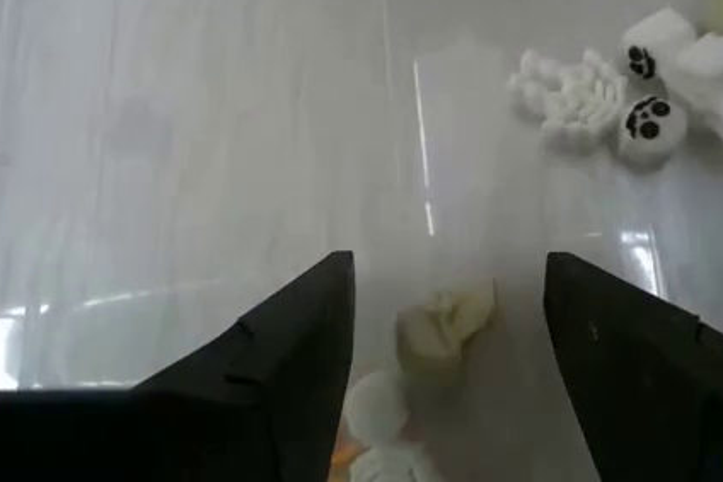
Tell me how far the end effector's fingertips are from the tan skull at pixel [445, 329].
1 cm from the fingertips.
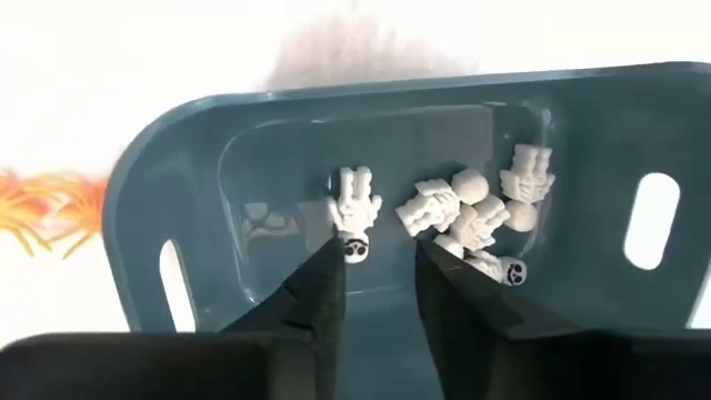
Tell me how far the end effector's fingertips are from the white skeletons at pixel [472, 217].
5 cm from the fingertips.
